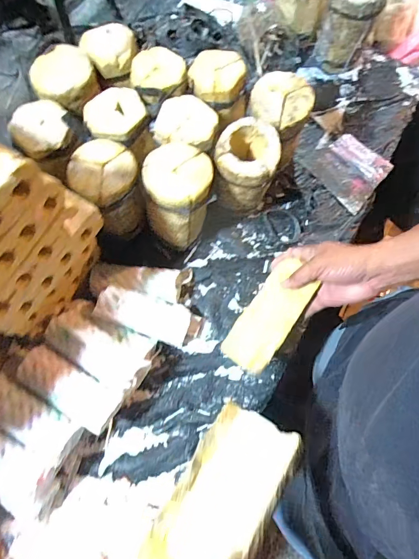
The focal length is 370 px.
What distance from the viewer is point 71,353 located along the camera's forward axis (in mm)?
489

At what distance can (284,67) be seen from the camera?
0.73 meters

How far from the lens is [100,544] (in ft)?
1.57

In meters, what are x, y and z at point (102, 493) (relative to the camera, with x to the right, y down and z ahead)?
(-0.147, 0.294, 0.503)

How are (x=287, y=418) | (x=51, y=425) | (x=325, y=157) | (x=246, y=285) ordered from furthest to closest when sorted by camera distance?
(x=325, y=157) > (x=246, y=285) > (x=287, y=418) > (x=51, y=425)

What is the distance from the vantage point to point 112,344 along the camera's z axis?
19.84 inches

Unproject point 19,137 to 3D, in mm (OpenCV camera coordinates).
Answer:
(-261, -195, 504)

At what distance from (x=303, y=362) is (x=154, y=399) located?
0.23m

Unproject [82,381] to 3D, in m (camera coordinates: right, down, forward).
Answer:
(-0.169, 0.135, 0.487)

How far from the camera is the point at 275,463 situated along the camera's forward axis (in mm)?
363

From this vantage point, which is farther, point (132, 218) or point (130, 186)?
point (132, 218)

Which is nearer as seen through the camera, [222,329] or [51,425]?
[51,425]

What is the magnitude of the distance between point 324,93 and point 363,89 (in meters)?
0.08

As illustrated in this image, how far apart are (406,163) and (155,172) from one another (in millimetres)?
690

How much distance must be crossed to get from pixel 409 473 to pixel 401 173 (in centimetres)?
85.3

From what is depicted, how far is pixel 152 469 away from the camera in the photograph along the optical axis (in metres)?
0.51

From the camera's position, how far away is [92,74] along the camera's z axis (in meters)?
0.55

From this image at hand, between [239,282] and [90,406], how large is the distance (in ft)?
0.95

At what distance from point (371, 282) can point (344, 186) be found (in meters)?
0.27

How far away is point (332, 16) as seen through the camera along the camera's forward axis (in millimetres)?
627

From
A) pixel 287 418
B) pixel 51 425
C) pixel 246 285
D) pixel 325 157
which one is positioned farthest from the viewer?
pixel 325 157

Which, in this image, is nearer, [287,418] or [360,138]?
[287,418]

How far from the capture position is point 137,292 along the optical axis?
1.768 ft
